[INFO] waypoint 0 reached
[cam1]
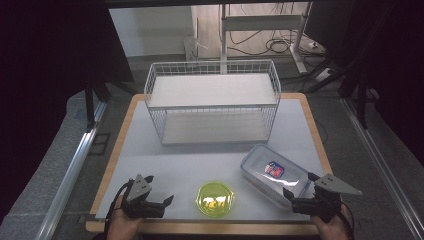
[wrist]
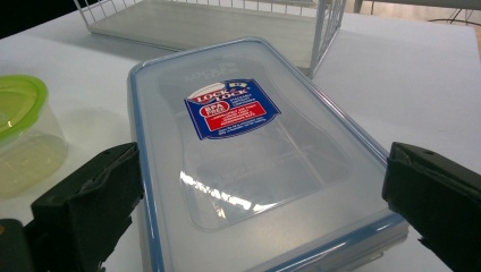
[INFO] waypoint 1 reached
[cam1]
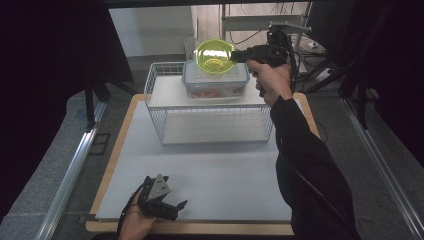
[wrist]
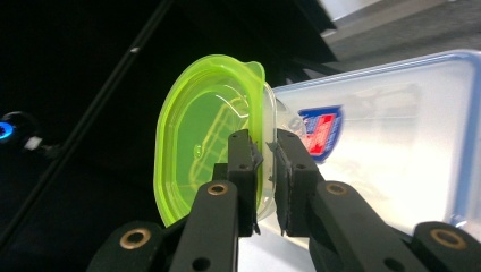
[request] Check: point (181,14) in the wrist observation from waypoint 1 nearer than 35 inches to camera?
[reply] No.
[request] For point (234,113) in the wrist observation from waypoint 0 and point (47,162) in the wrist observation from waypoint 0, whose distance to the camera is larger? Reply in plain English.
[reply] Point (47,162) in the wrist observation from waypoint 0 is further.
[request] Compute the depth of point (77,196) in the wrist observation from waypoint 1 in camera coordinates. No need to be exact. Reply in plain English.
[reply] 41 inches.
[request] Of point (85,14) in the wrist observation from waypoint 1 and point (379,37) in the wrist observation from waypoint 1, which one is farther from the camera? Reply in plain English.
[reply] The more distant is point (379,37) in the wrist observation from waypoint 1.
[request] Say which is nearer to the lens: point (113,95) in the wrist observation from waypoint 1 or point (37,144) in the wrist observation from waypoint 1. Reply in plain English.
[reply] Point (37,144) in the wrist observation from waypoint 1 is closest.
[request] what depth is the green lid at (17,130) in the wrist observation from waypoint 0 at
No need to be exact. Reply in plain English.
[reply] It's 7 inches away.
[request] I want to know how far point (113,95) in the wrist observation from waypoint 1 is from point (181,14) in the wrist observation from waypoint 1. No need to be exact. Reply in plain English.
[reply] They're about 21 inches apart.
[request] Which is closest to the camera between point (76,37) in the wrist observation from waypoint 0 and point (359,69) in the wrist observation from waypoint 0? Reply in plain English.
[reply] point (359,69) in the wrist observation from waypoint 0
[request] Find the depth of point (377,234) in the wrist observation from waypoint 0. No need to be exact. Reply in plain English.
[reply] Estimated at 4 inches.
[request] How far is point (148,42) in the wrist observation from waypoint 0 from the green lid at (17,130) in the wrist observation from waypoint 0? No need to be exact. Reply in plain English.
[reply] Around 10 inches.
